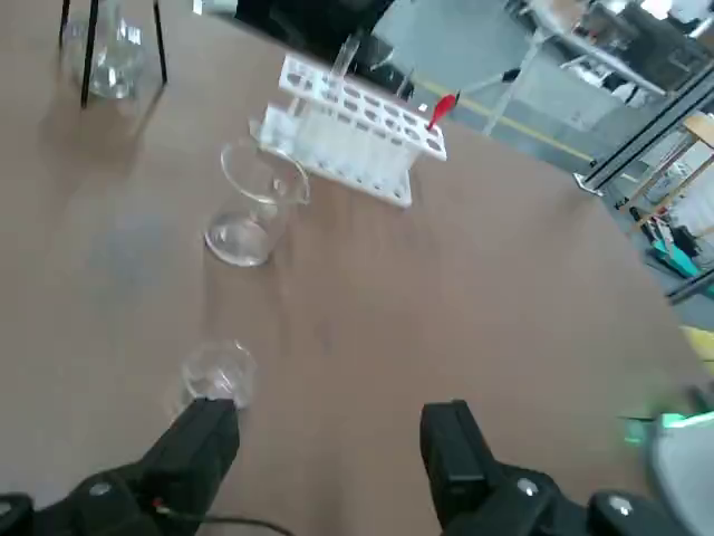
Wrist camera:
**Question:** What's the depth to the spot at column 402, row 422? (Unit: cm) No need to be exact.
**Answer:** Somewhere near 40 centimeters.

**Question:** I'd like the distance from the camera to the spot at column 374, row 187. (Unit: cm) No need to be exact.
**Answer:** 59 centimeters or so.

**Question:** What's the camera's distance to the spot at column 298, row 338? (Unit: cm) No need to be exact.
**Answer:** About 41 centimeters from the camera.

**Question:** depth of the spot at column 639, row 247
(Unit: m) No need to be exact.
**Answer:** About 2.60 meters.

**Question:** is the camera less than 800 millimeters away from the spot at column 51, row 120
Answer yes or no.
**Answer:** yes

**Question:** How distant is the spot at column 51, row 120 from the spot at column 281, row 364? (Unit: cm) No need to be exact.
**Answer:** The distance is about 34 centimeters.

